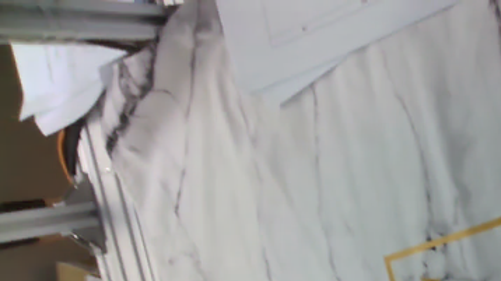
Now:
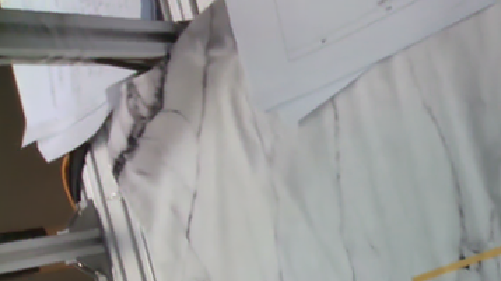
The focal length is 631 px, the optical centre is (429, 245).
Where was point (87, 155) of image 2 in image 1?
[82, 131]
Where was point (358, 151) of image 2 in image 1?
[336, 136]
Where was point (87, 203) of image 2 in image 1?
[82, 177]
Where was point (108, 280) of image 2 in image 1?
[102, 252]
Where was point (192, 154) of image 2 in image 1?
[181, 134]
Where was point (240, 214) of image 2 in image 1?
[225, 193]
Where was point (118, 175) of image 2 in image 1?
[111, 151]
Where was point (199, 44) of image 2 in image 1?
[187, 27]
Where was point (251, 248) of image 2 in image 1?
[236, 225]
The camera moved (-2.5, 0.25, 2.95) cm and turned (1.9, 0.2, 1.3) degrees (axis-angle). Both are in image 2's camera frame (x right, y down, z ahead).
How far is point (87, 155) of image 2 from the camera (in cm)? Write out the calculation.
Match in image 1: (82, 131)
Lens distortion: small
With the camera's turn undone = (82, 131) rotated by (-1.9, -0.2, -1.3) degrees = (79, 160)
Disparity in x = 79 - 87 = -8 px, too small to triangulate
Estimated depth ≈ 71.4 cm
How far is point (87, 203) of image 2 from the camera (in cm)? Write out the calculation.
Match in image 1: (82, 177)
Lens distortion: small
With the camera's turn undone = (82, 177) rotated by (-1.9, -0.2, -1.3) degrees = (79, 206)
Disparity in x = 79 - 87 = -8 px, too small to triangulate
Estimated depth ≈ 73.1 cm
